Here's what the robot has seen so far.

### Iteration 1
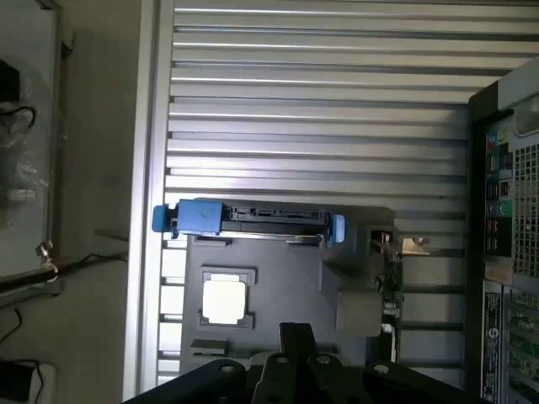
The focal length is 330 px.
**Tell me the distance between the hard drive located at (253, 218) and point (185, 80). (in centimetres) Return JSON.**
{"estimate_cm": 23.6}


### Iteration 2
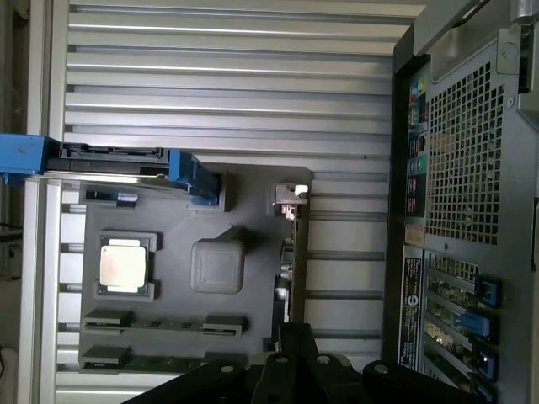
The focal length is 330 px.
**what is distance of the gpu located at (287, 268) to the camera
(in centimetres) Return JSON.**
{"estimate_cm": 25.7}

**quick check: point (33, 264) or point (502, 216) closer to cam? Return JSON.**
{"estimate": "point (502, 216)"}

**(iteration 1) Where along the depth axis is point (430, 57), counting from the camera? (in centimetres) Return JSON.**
{"estimate_cm": 36.3}


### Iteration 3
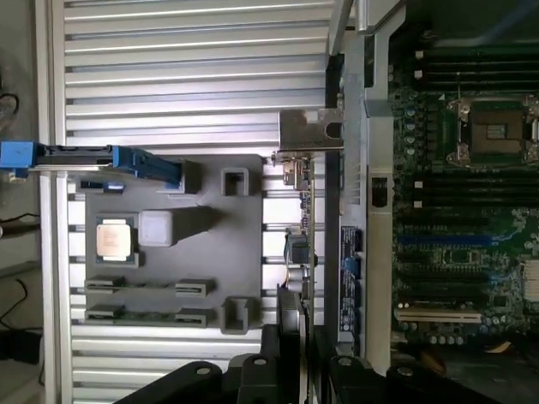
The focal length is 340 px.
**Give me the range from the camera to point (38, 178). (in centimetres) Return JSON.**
{"estimate_cm": 118.5}

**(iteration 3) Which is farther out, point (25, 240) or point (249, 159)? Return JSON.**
{"estimate": "point (25, 240)"}

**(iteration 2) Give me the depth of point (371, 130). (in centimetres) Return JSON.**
{"estimate_cm": 33.4}

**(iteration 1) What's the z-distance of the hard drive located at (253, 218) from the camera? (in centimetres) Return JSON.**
{"estimate_cm": 20.5}

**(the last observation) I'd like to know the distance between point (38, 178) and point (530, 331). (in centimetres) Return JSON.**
{"estimate_cm": 139.6}

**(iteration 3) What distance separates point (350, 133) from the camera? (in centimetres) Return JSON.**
{"estimate_cm": 31.5}

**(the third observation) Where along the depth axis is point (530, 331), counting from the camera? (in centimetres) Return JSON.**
{"estimate_cm": 35.8}

